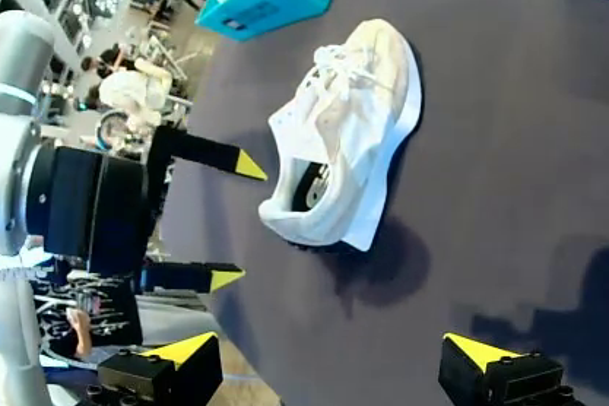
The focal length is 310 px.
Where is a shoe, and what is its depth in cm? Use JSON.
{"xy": [351, 113], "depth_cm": 27.3}
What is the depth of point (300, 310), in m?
0.419
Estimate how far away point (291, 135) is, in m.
0.313
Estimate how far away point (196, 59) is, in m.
3.620
